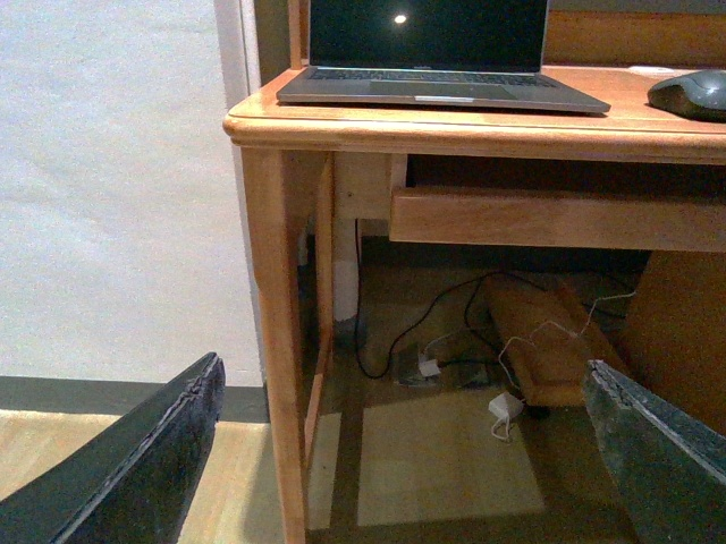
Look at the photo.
camera range to the desk leg at (x=279, y=341) ... 0.505 m.
nearer of pixel (x=433, y=125) and pixel (x=100, y=452) ... Pixel (x=100, y=452).
estimated depth of the mouse at (x=693, y=94) ... 0.397 m.
the desk leg at (x=279, y=341)–the mouse at (x=693, y=94) distance ... 0.463 m.
pixel (x=244, y=161) depth value ... 0.391 m.
est. distance pixel (x=563, y=85) to pixel (x=472, y=65) ... 0.134 m.
